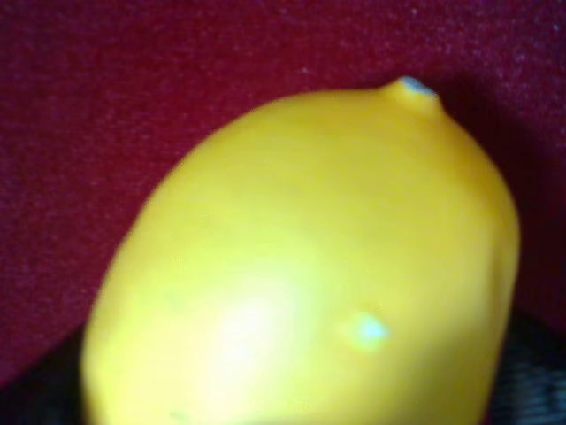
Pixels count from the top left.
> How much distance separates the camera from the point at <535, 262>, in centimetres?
11.6 centimetres
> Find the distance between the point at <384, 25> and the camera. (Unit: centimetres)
9.7 centimetres
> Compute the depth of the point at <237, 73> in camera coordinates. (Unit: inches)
3.9 inches
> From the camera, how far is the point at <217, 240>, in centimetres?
6.5 centimetres
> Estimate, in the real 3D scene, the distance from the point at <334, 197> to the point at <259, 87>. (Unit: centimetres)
4.5 centimetres
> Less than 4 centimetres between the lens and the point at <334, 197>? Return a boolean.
false
